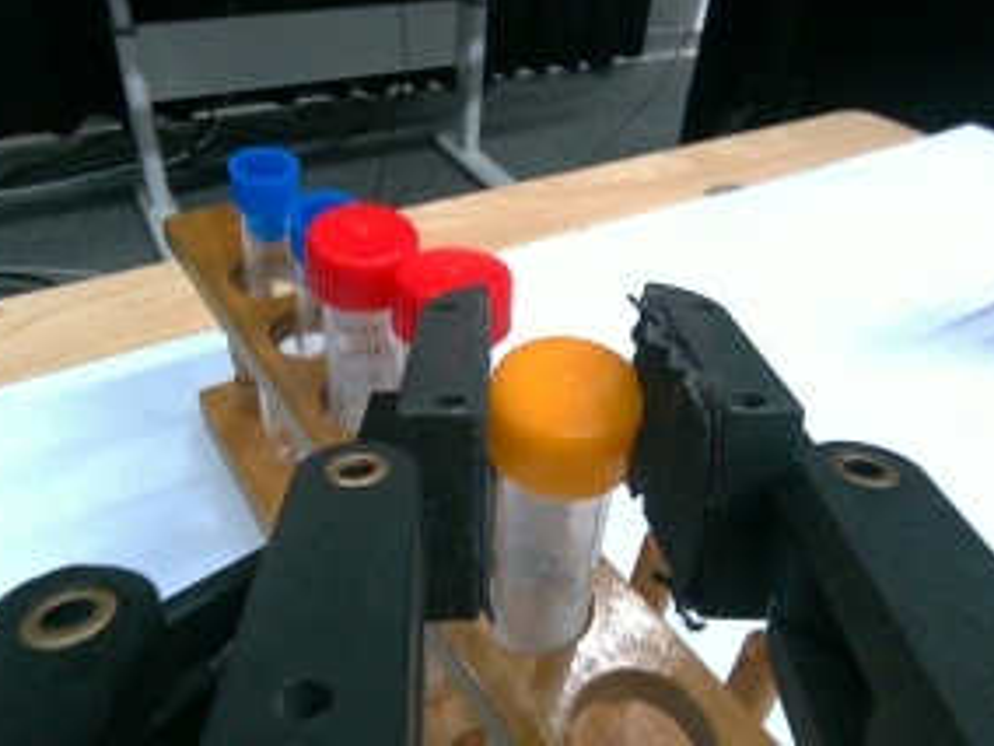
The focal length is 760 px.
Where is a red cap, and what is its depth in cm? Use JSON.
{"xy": [362, 232], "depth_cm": 14.1}
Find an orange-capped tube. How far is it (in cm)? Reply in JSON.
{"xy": [561, 387], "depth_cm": 9.1}
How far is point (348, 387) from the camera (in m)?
0.157
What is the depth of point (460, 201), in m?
0.486
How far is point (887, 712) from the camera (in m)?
0.053
